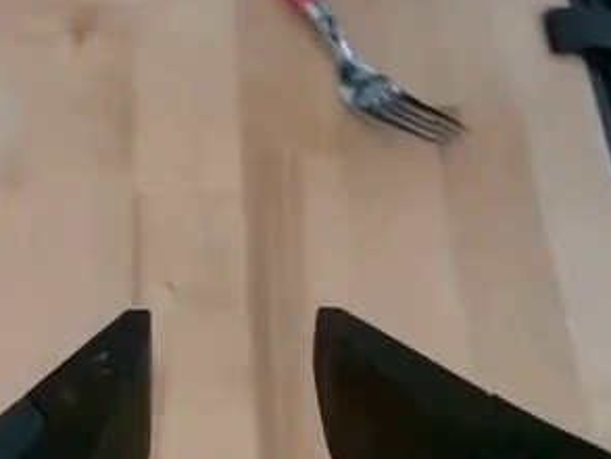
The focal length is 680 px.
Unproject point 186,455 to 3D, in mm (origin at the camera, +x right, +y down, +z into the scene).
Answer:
(-44, 83, 244)

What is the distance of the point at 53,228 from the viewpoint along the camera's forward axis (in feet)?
0.842

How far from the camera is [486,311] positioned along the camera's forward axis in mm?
306

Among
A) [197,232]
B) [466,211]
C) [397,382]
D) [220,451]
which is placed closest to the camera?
[397,382]

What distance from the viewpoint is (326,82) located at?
324 millimetres

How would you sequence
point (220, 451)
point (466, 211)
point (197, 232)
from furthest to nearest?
point (466, 211) → point (197, 232) → point (220, 451)

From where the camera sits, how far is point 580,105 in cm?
36.6

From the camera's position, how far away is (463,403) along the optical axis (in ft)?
0.249

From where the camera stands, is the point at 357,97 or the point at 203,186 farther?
the point at 357,97

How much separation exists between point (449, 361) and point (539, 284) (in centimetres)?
5.9

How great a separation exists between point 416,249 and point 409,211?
0.018 metres

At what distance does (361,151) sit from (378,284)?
2.46 inches

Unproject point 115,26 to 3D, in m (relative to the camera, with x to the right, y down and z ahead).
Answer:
(-0.086, -0.093, 0.299)

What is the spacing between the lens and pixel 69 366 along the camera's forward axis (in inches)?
3.08

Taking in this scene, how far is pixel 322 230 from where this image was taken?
29.5 centimetres

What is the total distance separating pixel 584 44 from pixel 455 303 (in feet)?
0.535

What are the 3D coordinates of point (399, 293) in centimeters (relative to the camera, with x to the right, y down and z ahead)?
(3.8, 2.7, 29.6)

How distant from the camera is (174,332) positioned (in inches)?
10.17

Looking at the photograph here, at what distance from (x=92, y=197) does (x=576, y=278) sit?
0.707 ft

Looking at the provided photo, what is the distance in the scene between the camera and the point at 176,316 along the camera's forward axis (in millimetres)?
261

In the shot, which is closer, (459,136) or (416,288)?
(416,288)

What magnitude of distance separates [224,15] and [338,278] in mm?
136

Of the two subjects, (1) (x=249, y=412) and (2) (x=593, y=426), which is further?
(2) (x=593, y=426)
